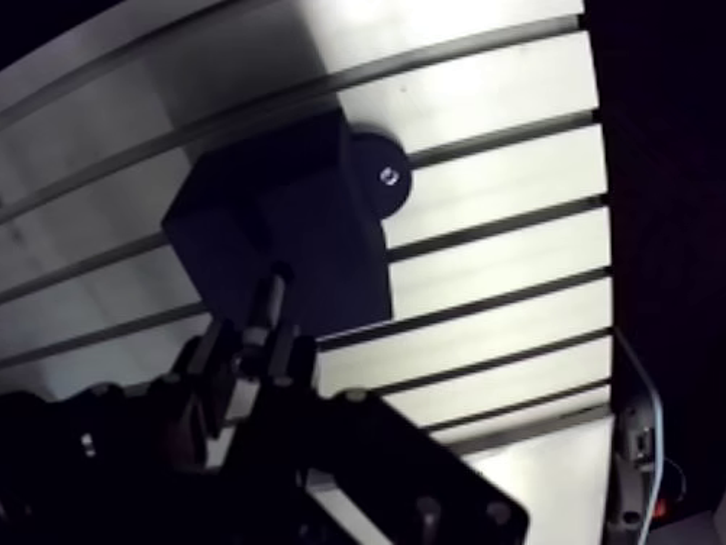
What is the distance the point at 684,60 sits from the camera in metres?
1.14

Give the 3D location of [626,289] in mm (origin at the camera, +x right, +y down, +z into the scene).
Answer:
(791, 46, 1533)

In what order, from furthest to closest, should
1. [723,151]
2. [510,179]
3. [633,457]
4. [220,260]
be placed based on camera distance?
[723,151], [633,457], [510,179], [220,260]

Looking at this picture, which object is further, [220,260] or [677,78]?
[677,78]

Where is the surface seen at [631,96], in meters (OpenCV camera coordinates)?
(0.653, -0.432, 1.194)

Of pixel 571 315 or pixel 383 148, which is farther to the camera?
pixel 571 315

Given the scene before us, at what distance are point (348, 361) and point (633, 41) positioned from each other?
117.4cm

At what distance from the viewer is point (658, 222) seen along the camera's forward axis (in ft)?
4.59

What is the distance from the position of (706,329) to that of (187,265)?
6.264 ft

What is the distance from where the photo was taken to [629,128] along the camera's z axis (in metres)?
1.24

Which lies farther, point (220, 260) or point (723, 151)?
point (723, 151)

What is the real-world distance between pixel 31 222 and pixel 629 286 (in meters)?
1.59

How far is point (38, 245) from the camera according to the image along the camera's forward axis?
28.8 centimetres

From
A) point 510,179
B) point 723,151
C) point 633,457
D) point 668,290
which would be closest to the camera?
point 510,179

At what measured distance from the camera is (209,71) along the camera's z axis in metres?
0.24

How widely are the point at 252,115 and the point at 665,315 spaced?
1711 millimetres

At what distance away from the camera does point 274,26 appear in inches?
9.07

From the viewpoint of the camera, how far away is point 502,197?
284mm

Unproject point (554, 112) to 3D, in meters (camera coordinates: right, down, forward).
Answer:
(0.095, -0.080, 0.256)

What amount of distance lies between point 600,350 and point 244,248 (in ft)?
0.84

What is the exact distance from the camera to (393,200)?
268mm

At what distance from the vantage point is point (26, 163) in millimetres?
259

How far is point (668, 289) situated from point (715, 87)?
0.65 meters
